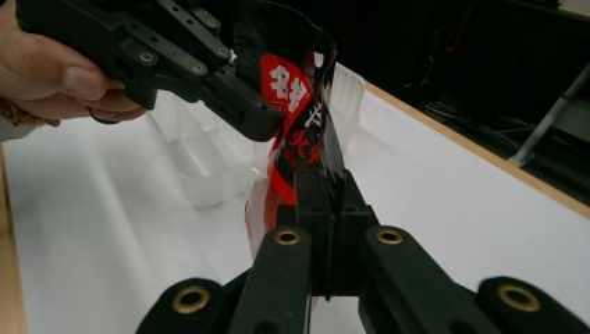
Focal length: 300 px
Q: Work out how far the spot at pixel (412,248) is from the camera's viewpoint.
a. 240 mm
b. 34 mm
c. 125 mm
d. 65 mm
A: d
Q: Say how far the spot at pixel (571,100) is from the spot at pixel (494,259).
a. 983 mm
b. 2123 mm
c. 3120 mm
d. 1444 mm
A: d
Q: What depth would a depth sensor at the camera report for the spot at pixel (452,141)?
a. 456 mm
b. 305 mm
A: a
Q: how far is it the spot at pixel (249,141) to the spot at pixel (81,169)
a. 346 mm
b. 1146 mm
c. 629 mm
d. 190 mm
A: d
